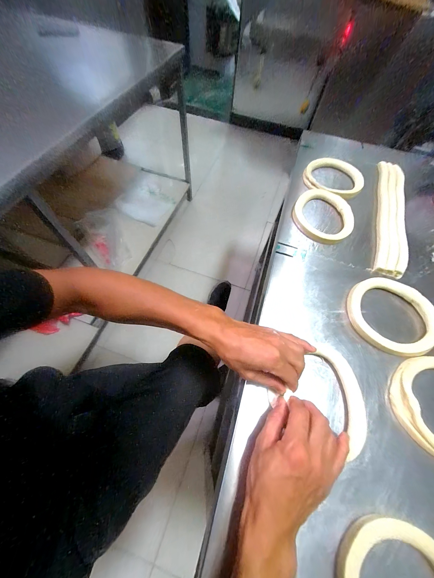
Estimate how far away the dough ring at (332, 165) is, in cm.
55.5
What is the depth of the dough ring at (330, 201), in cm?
48.9
